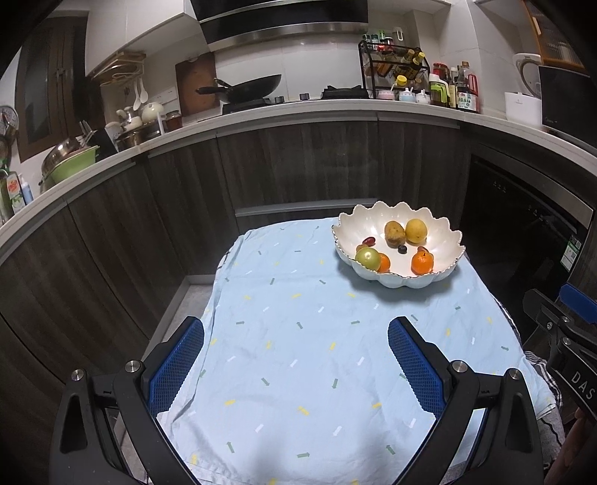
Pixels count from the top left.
The range from the camera to the blue cloth located at (x=299, y=373) is 28.7 cm.
The spot at pixel (x=210, y=366) is at a depth of 30.2 cm.
Going straight from the blue cloth located at (x=299, y=373) to the spot at pixel (x=277, y=161) covers 70.9 cm.
The spot at pixel (x=372, y=335) lies at roughly 32.4 cm from the camera.
The camera is separated from the spot at pixel (x=486, y=269) by 65.4 cm.
In this image, the depth of the spot at pixel (x=277, y=161) is roughly 78.2 cm.
The distance from the camera to the spot at pixel (x=263, y=170) comes out to 80.6 cm.
